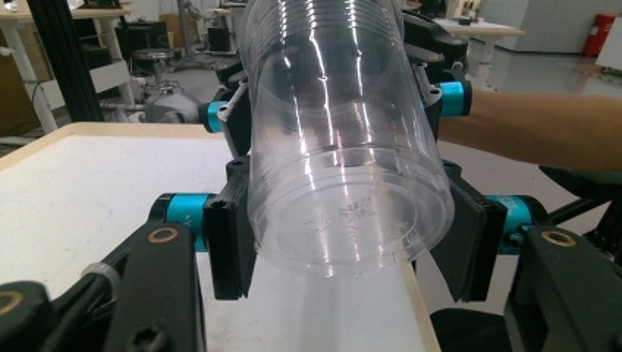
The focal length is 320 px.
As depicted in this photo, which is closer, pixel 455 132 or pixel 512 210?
pixel 512 210

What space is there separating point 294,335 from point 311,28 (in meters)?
0.21

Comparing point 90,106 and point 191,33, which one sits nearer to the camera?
point 90,106

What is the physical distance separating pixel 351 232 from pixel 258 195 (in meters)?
0.03

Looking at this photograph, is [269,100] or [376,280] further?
[376,280]

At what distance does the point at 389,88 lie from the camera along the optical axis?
0.09 m

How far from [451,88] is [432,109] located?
0.66 inches

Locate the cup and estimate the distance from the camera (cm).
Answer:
(345, 147), 8.1 cm

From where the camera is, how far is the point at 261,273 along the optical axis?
28.2 cm

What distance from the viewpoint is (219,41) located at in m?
4.59

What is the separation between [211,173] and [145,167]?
9.6cm

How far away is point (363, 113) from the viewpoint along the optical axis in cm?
8.5

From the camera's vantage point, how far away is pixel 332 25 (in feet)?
0.32

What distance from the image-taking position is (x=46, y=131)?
1860mm

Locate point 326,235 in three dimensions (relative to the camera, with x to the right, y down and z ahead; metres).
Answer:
(0.004, 0.016, 0.089)

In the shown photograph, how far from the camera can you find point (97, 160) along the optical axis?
457mm

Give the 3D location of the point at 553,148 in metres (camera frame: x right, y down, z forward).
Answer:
(0.226, -0.025, 0.294)

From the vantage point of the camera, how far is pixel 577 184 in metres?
0.35
